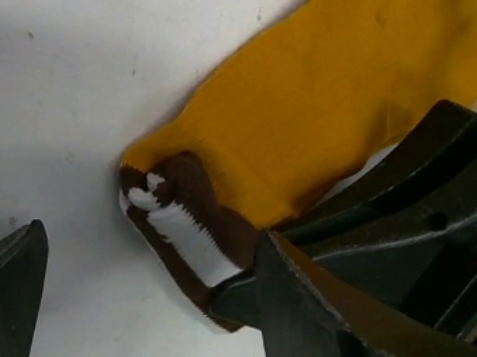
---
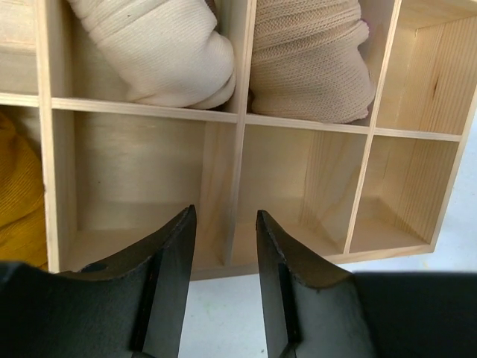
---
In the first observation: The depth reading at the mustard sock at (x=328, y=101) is twenty-three centimetres.
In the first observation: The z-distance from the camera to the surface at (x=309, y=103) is twenty-two centimetres.
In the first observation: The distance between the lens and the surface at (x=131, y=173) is sixteen centimetres.
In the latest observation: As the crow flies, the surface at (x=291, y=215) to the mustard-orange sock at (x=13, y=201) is sixteen centimetres.
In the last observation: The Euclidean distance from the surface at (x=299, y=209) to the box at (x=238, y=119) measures eleven centimetres.
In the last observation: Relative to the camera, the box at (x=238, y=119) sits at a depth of thirteen centimetres.
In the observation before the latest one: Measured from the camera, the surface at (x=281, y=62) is twenty centimetres away.
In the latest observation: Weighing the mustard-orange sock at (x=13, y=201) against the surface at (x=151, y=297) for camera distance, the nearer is the surface at (x=151, y=297).
